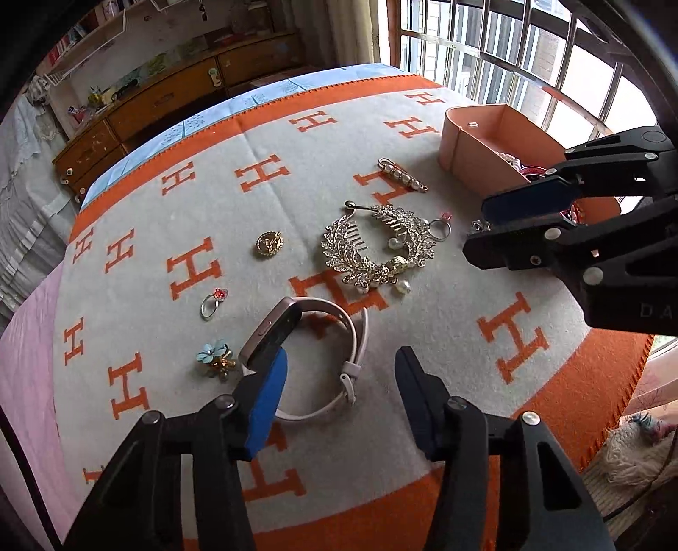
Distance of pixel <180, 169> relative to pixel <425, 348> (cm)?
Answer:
~32.2 cm
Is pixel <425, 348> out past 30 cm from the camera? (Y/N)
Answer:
N
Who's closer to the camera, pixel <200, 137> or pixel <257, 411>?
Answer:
pixel <257, 411>
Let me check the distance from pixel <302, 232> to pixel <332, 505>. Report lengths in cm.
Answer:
~17.7 cm
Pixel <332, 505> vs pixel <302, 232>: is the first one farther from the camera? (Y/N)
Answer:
N
